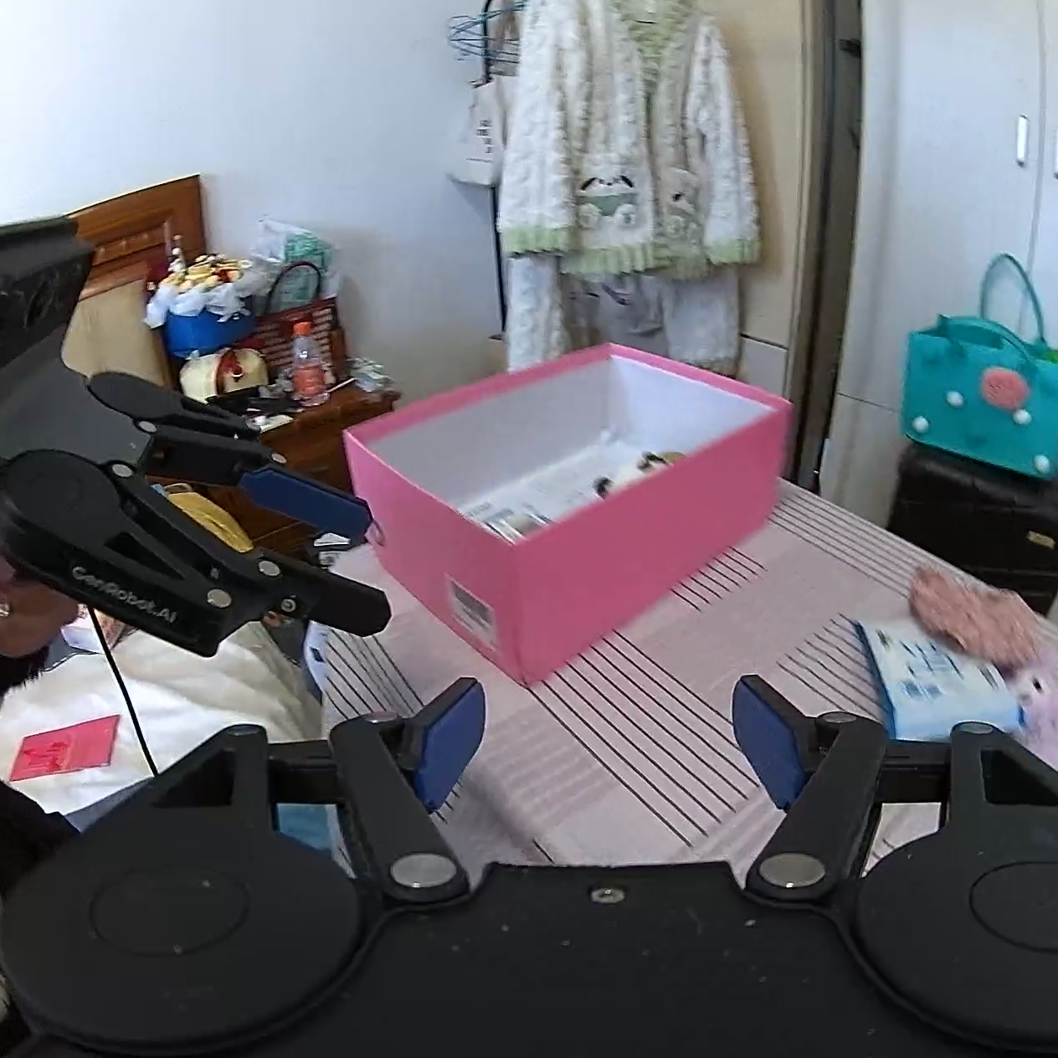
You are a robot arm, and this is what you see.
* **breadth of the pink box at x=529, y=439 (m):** 0.32
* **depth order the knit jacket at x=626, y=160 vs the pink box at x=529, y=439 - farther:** knit jacket
